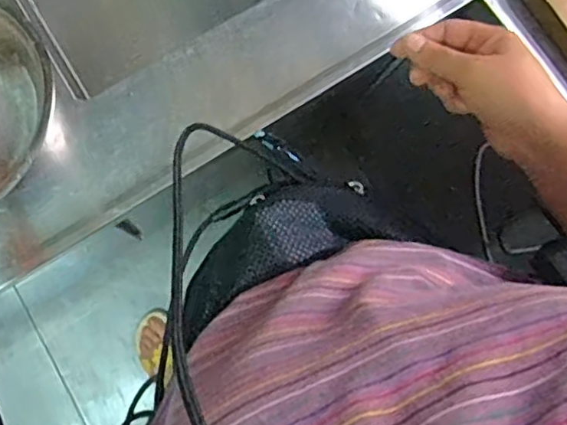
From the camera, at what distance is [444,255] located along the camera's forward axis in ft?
1.35

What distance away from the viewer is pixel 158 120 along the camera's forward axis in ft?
1.91

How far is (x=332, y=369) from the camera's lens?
0.871 ft

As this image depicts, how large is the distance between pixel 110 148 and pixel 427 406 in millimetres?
432

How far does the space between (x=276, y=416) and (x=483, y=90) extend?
0.27 metres

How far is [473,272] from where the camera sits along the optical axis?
15.91 inches

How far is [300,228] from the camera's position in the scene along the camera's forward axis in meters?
0.43

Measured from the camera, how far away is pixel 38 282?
129.1 centimetres

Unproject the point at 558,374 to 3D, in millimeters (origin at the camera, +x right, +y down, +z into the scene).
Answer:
(96, 55, 240)

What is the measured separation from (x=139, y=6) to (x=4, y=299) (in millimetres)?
750

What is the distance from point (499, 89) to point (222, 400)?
27.1cm

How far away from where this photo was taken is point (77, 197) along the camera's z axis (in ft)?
1.92

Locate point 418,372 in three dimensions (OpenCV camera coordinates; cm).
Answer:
(5.0, 5.9, 25.3)

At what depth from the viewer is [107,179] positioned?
1.926ft

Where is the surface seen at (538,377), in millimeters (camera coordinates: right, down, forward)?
(90, 56, 242)

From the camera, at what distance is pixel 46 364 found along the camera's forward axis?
1.30 metres
